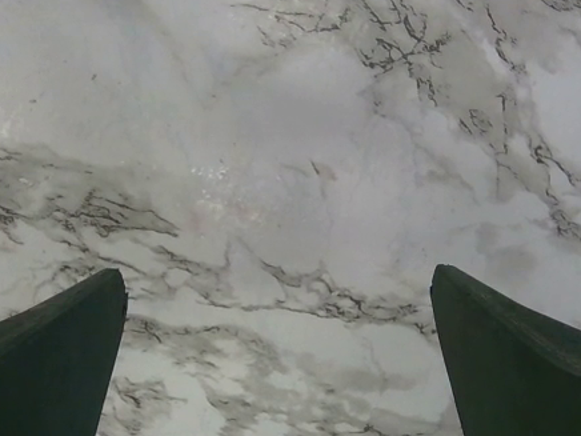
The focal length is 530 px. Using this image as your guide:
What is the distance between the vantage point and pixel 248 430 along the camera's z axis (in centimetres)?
27.1

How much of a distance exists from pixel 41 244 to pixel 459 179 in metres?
0.183

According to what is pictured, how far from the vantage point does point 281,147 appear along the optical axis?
218 mm

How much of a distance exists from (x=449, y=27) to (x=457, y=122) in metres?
0.040

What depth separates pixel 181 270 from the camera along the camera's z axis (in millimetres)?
231

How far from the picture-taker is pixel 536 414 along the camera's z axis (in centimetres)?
8.4

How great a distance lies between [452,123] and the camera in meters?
0.228

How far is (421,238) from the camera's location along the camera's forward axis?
24.7 cm

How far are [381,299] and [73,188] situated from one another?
14.8 cm

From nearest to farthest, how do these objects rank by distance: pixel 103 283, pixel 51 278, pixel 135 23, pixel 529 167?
pixel 103 283, pixel 135 23, pixel 51 278, pixel 529 167

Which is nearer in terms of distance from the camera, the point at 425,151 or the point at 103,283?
the point at 103,283

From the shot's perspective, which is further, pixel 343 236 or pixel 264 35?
pixel 343 236

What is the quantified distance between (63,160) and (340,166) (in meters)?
0.113

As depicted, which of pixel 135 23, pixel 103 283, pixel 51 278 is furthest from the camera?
pixel 51 278

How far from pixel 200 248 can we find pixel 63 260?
0.057 m

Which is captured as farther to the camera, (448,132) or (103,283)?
(448,132)

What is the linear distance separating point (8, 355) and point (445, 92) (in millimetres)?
191

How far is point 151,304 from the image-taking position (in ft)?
0.770

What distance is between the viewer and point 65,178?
8.16 inches

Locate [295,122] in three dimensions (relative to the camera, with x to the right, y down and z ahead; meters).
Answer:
(0.002, -0.040, 0.215)

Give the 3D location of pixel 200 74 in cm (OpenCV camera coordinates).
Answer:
(-3.5, -5.6, 20.2)

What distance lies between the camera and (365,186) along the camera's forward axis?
0.232 meters

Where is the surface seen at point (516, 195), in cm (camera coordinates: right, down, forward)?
(10.8, -1.1, 24.7)
